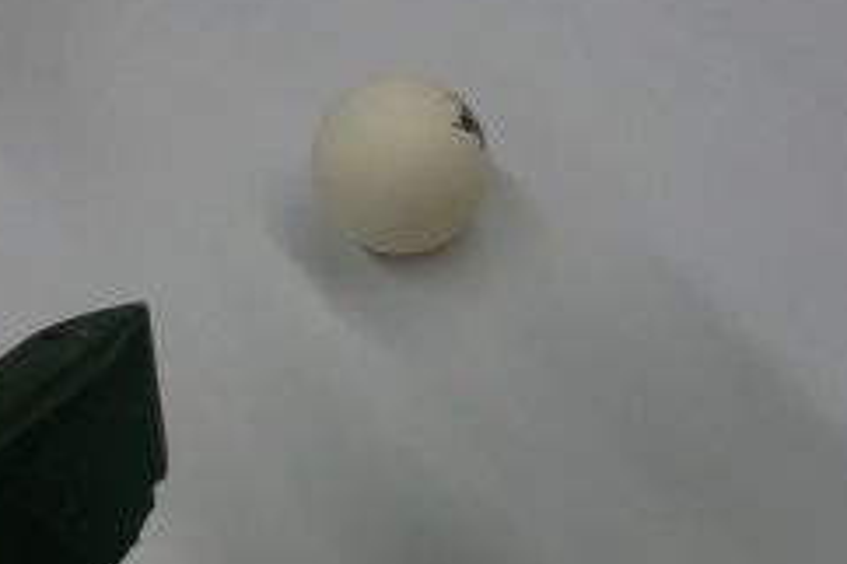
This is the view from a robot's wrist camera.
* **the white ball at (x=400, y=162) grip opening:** 0.038m
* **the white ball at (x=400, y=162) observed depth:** 0.155m
